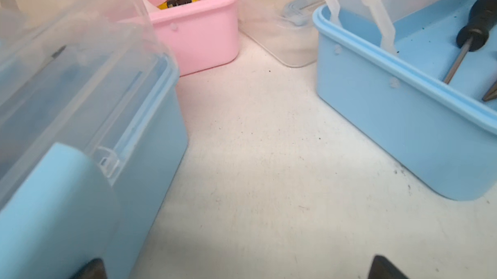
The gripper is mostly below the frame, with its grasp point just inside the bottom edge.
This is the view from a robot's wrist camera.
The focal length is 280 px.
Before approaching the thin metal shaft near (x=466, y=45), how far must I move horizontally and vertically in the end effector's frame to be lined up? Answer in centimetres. 21.8 centimetres to the right, then 3.2 centimetres up
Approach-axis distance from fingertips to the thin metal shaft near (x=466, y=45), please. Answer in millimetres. approx. 194 millimetres
